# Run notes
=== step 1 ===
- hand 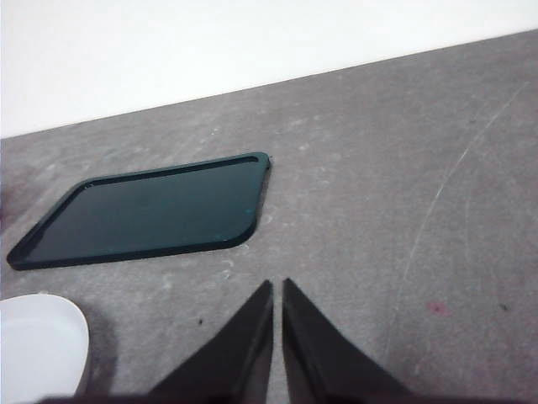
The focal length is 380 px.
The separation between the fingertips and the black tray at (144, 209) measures 32.5 centimeters.
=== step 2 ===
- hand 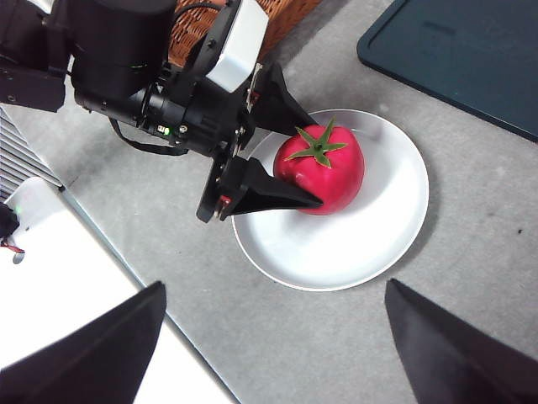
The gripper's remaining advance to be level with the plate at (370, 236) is 19.8 centimeters.
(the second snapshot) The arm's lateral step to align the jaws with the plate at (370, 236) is 8.4 centimeters right.
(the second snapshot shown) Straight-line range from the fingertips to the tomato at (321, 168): 19.1 centimeters.
